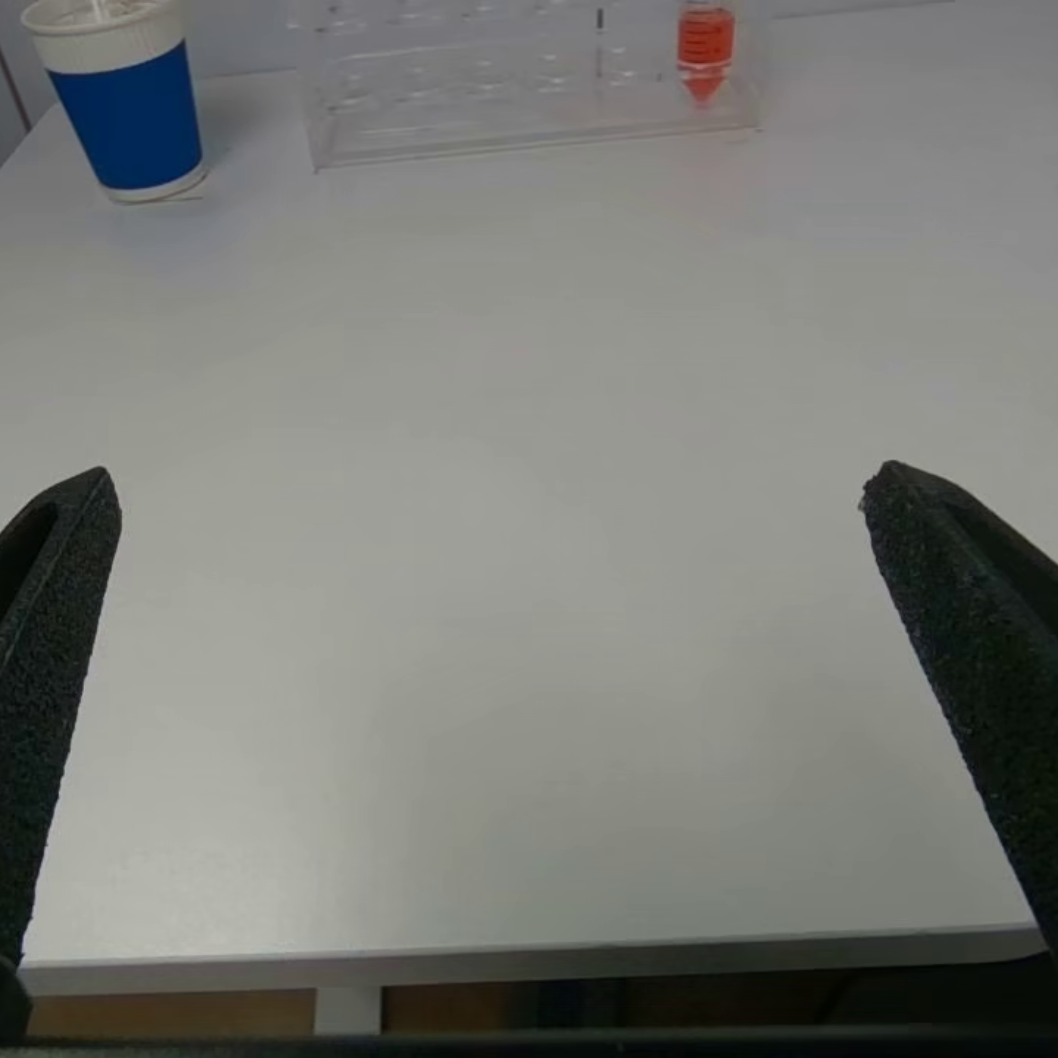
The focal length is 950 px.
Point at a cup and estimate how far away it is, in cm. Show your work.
Pixel: (115, 56)
Endpoints: (63, 105), (191, 86)
Size in pixels = √((191 − 63)² + (105 − 86)²) = 129 px
Actual size ≈ 6.5 cm
Depth = focal length × actual size / size in pixels = 950 × 6.5 / 129 = 47.9 cm
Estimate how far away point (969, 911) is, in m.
0.210
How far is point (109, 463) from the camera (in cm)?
35.9
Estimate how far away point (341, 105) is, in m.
0.523
